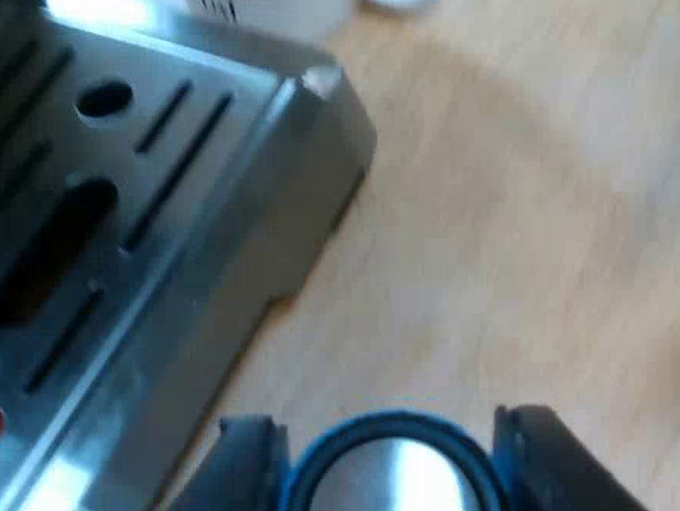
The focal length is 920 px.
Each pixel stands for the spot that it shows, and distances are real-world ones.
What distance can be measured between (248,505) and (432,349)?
220 millimetres

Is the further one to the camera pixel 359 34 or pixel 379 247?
pixel 359 34

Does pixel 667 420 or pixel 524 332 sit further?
pixel 524 332

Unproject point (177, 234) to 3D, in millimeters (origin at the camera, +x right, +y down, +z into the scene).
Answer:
(-48, -6, 276)

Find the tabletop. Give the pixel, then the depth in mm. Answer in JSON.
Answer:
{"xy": [600, 224], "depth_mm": 326}

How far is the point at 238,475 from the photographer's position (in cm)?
9.8

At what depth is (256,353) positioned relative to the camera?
0.32 metres

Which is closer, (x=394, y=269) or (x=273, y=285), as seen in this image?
(x=273, y=285)

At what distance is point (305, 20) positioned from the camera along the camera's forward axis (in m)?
0.38

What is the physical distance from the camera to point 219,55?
31.8 centimetres

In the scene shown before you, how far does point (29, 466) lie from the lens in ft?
0.79

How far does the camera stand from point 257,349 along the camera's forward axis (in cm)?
31.7

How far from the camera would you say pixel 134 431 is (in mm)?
253

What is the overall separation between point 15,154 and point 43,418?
9.7 cm

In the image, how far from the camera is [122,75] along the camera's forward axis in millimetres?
317

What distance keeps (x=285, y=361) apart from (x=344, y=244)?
51 mm

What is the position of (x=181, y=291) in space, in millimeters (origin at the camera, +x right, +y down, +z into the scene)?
(-46, 10, 268)

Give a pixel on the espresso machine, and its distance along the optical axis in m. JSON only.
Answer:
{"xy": [271, 216], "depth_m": 0.290}

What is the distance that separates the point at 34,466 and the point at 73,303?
4.8cm
